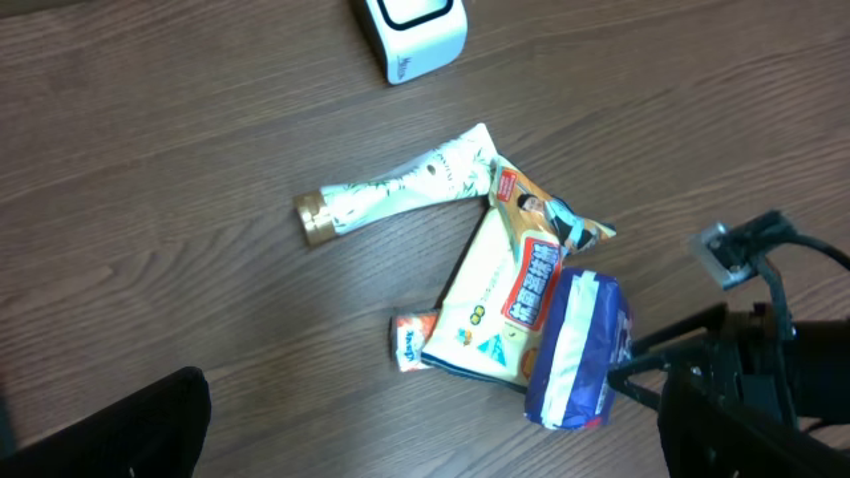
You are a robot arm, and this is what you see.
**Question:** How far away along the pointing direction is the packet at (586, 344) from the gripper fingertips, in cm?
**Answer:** Around 20cm to go.

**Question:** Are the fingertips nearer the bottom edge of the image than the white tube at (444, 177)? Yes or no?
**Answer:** Yes.

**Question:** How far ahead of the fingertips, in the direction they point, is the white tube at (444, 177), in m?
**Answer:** Roughly 0.33m.

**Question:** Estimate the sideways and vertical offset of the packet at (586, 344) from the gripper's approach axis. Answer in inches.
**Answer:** Move the gripper 5in right and 6in down.

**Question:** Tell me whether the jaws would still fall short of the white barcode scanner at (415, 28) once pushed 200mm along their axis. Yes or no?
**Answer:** yes

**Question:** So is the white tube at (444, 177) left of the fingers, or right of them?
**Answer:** right

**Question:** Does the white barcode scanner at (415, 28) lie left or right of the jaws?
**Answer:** Left!

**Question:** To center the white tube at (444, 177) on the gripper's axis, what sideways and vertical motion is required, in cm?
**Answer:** The gripper should go 2cm right and 6cm down.

